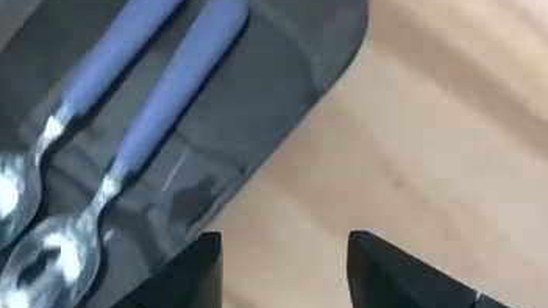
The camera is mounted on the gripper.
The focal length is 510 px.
3D dist the tray at x=158, y=202 to the spot at x=498, y=172 - 143 millimeters
distance between the spot at x=456, y=236 and the spot at x=219, y=28 - 131 millimeters
distance camera to the tray at x=158, y=202 - 217 millimeters
the spot at x=178, y=141 depth (from camera) - 218 millimeters
the spot at x=281, y=265 depth from viewpoint - 215 millimeters
the spot at x=286, y=191 depth value - 217 millimeters
the spot at x=183, y=211 z distance from camera - 217 millimeters
sensor-to-spot at x=219, y=28 distance - 215 millimeters
